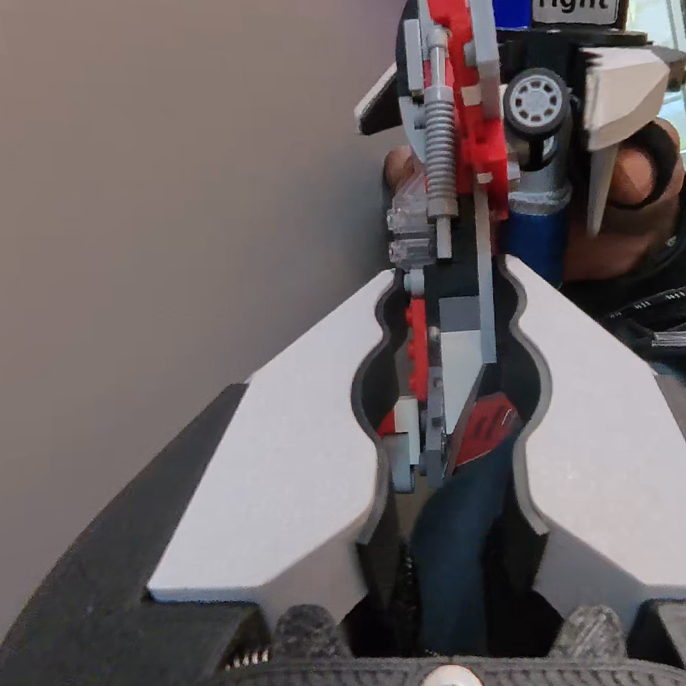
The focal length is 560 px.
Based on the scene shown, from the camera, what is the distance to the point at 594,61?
0.148 m

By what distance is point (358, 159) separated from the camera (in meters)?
0.238

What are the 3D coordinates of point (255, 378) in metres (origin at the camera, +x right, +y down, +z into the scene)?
(-0.013, 0.006, 0.099)

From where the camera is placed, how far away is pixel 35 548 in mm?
104

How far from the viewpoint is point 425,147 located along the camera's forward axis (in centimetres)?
12.8

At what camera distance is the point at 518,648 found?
173 millimetres

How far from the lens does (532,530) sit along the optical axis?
0.222 feet

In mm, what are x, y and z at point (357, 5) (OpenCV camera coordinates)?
(11, -166, 273)

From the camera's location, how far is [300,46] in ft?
0.704

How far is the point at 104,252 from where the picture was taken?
12.6cm

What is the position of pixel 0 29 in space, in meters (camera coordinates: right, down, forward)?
(-0.061, -0.058, 0.116)

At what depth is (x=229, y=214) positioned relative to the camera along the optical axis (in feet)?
0.527
